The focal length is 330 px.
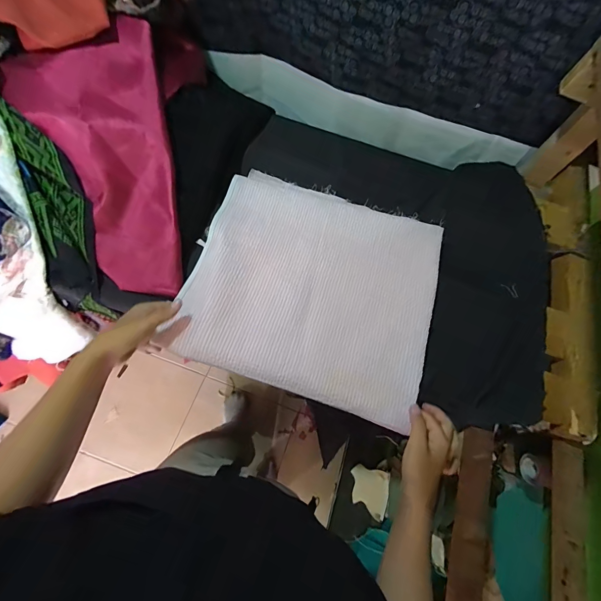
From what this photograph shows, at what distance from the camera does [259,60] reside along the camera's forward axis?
83.0 cm

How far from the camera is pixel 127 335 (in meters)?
0.41

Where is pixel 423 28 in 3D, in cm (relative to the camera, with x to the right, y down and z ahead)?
(23.3, -51.4, 62.7)

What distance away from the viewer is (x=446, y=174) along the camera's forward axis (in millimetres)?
672

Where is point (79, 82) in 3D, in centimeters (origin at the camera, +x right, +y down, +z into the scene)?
(-33.1, -32.6, 49.5)

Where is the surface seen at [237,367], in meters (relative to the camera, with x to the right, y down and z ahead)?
(-0.089, 0.095, 0.465)

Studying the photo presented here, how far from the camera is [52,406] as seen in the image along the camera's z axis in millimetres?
365

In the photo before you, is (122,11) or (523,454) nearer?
(122,11)

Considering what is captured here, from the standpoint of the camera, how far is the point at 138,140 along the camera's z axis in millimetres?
510

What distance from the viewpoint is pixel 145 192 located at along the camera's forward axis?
50.9 centimetres

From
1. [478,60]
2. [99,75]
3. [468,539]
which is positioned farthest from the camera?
[478,60]

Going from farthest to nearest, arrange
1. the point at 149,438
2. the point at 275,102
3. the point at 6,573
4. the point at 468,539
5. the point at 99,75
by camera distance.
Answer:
the point at 149,438 > the point at 275,102 > the point at 99,75 > the point at 468,539 > the point at 6,573

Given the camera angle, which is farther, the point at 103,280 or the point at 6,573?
the point at 103,280

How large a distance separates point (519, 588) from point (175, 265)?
35.77 inches

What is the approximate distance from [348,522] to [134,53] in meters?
0.95

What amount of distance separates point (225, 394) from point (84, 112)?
105.5 cm

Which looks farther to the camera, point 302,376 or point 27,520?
point 302,376

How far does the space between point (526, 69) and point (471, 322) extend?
506 mm

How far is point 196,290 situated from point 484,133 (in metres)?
0.76

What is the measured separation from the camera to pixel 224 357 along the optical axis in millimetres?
465

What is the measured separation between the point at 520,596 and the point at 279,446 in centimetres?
80.7

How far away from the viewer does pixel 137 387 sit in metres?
1.30

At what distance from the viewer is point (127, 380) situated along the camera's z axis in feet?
4.27
